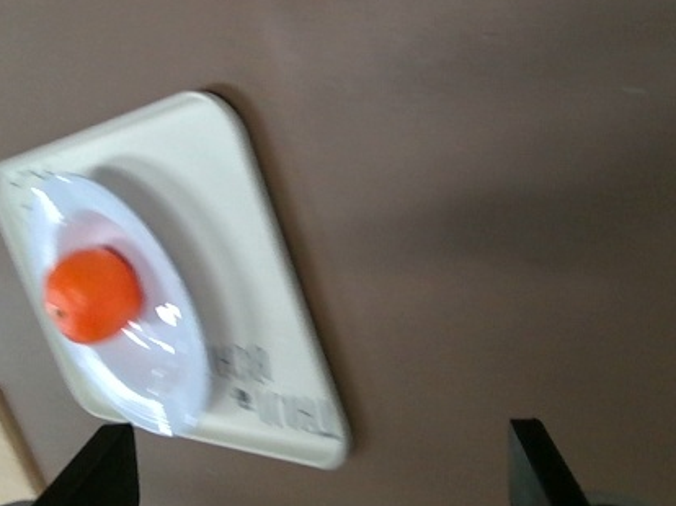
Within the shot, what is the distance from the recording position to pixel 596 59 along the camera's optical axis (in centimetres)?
23.8

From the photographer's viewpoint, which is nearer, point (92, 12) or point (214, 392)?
point (92, 12)

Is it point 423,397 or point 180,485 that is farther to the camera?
point 180,485

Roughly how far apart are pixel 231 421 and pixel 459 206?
301mm

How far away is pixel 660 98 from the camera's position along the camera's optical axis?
230mm

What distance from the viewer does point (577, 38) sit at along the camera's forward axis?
239 millimetres

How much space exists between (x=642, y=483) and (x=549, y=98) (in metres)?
0.190

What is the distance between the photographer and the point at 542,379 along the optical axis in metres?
0.316

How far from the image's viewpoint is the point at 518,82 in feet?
0.859

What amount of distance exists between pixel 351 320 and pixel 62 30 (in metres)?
0.305

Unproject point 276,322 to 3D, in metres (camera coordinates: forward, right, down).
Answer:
(0.428, -0.040, 0.045)

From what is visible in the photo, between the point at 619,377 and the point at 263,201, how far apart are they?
0.216 m

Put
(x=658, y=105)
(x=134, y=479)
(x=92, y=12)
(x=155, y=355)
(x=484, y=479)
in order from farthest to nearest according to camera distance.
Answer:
1. (x=155, y=355)
2. (x=92, y=12)
3. (x=484, y=479)
4. (x=658, y=105)
5. (x=134, y=479)

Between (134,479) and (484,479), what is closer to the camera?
(134,479)

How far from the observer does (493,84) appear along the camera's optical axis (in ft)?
0.883

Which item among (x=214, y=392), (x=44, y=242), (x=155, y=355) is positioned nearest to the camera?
(x=214, y=392)

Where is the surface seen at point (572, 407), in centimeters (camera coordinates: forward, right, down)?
(31.2, 11.5, 7.6)

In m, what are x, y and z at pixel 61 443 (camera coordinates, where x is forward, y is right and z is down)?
(0.807, -0.338, 0.231)

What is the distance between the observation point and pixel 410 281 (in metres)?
0.345

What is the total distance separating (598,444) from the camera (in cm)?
31.0

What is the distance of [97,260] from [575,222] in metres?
0.371

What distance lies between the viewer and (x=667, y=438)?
28.6 centimetres

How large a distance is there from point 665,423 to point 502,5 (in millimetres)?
199
